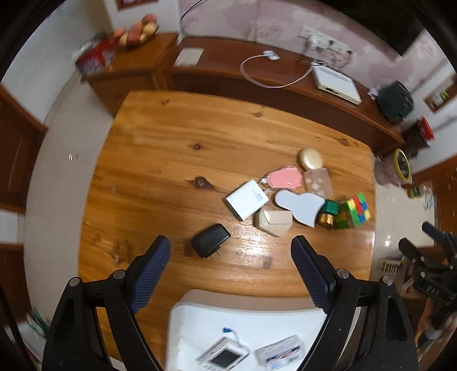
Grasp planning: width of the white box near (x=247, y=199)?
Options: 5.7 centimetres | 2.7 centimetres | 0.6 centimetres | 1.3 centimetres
5.7 centimetres

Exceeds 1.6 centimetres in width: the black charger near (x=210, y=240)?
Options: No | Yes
Yes

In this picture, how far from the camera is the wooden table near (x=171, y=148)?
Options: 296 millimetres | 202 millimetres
296 millimetres

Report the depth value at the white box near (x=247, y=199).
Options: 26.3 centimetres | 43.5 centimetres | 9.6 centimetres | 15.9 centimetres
26.3 centimetres

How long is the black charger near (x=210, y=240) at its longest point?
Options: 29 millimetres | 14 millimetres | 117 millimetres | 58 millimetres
58 millimetres

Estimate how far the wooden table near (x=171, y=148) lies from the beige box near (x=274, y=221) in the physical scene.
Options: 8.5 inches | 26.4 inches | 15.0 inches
8.5 inches

